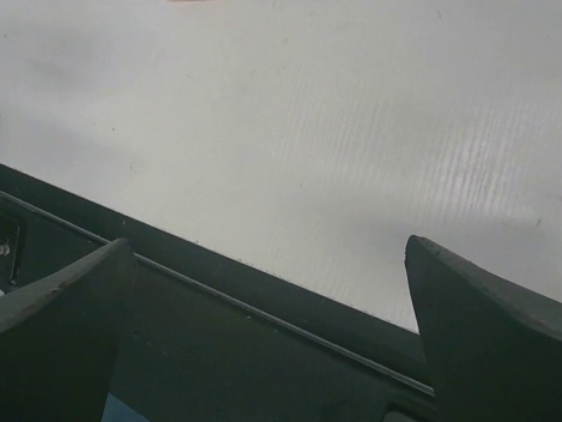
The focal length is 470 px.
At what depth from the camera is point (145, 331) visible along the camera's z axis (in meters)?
0.42

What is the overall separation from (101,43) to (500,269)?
392 millimetres

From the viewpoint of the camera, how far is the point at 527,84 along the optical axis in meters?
0.27

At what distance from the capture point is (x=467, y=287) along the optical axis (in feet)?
0.33

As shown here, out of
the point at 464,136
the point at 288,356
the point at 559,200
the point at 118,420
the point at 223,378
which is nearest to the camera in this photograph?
the point at 559,200

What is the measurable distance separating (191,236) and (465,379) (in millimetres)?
311

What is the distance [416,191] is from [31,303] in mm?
251

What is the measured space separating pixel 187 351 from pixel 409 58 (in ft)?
0.94

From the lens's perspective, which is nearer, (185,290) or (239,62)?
(239,62)

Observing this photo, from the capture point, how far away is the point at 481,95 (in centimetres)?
27.8

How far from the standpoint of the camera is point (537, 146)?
26.5 centimetres

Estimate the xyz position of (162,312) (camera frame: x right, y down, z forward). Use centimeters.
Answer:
(-10.3, 8.7, 40.7)

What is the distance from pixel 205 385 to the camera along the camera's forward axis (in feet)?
1.27

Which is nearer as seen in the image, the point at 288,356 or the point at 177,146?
the point at 288,356

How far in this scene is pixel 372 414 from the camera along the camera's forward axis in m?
0.32

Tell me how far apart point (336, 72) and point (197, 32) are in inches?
5.23

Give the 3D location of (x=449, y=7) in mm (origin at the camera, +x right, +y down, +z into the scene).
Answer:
(104, -126, 283)

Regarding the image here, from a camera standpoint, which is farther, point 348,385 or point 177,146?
point 177,146

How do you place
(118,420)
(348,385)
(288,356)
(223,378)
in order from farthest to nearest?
(118,420), (223,378), (288,356), (348,385)

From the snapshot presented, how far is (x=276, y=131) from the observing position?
34.7 cm

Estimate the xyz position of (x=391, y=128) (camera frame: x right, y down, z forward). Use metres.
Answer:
(0.072, -0.054, 0.305)

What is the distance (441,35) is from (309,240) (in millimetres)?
161

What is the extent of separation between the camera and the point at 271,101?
0.35 metres
